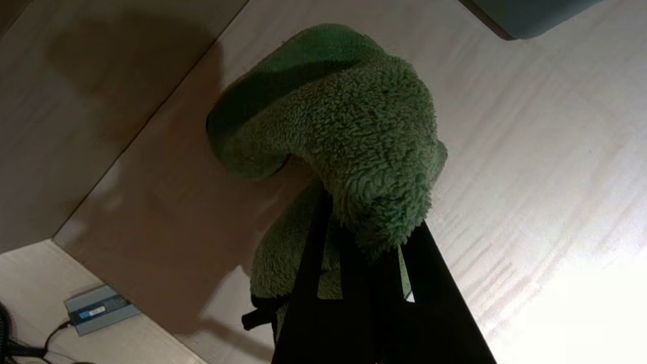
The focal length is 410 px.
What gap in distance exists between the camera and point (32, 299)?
1.067m

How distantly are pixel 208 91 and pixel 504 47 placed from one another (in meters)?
0.209

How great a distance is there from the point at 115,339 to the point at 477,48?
3.873ft

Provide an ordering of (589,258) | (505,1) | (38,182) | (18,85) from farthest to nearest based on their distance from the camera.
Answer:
1. (589,258)
2. (505,1)
3. (38,182)
4. (18,85)

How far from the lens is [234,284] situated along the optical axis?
11.26 inches

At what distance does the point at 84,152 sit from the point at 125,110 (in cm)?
3.3

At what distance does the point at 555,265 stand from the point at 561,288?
18 millimetres

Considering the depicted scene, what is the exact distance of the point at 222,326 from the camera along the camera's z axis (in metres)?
0.287

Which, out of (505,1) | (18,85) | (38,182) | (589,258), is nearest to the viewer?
(18,85)

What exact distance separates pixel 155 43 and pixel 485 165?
0.744ft

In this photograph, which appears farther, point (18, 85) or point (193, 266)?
point (193, 266)

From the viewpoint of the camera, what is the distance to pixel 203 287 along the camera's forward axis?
0.285 meters

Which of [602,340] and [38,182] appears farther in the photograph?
[602,340]

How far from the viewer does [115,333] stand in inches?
43.09

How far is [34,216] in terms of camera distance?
0.778 ft

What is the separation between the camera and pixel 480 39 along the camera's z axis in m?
0.286

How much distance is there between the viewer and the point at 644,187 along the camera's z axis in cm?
29.9

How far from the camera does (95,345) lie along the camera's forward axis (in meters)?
1.099

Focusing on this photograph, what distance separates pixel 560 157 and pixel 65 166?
12.75 inches

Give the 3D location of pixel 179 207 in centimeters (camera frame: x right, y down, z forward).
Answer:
(-9.9, 1.8, 28.2)

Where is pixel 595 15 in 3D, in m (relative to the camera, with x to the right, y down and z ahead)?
(0.195, -0.119, 0.291)

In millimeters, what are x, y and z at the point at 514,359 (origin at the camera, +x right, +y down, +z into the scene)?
(144, 134, 299)
